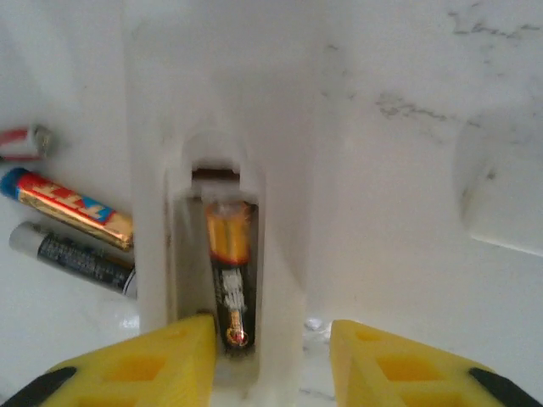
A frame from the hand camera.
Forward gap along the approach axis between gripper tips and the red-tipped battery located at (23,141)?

2.4 cm

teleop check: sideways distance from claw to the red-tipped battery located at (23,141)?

7.2 cm to the left

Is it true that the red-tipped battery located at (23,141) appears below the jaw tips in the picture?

no

